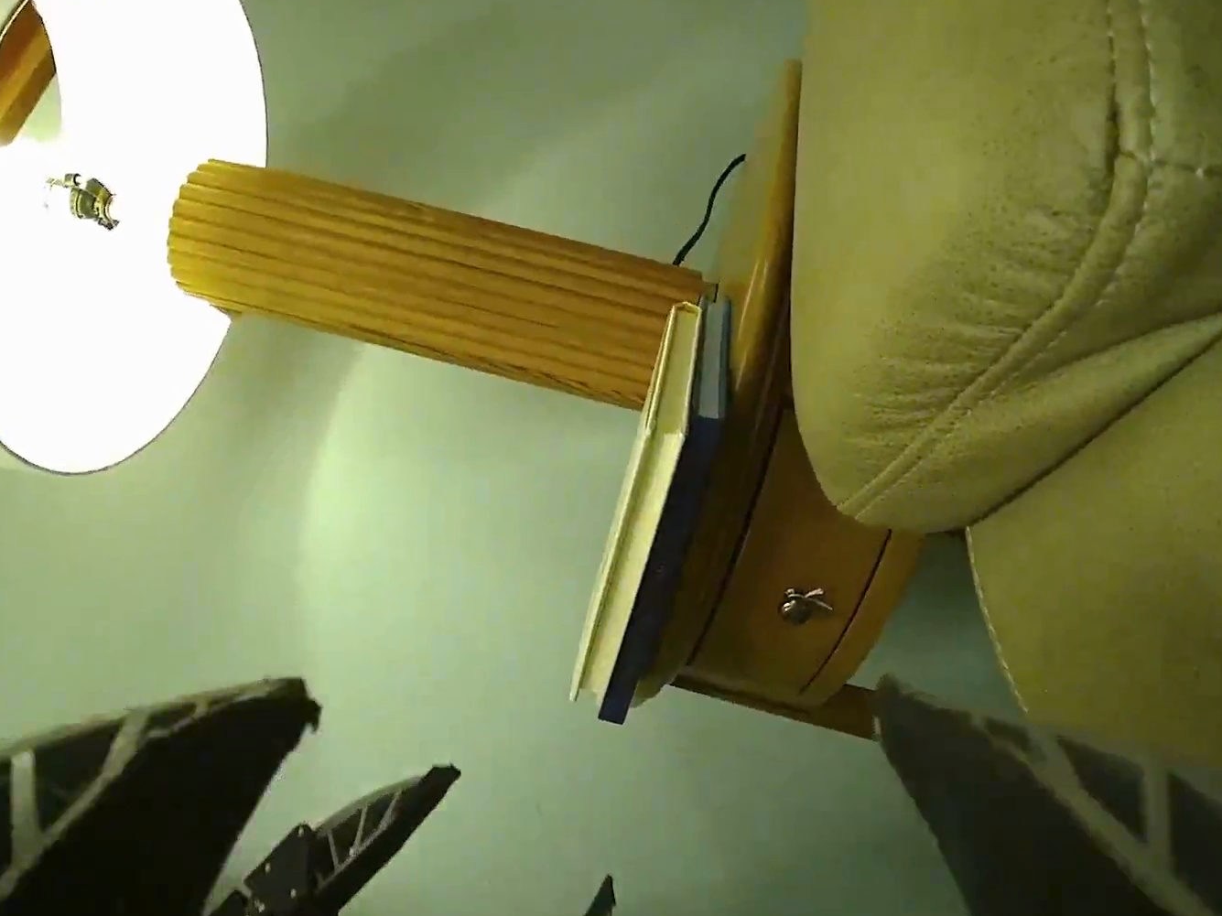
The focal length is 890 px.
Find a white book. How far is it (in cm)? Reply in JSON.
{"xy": [662, 433], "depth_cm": 42.6}
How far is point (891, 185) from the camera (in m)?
0.203
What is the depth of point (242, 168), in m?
0.691
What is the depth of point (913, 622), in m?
1.014
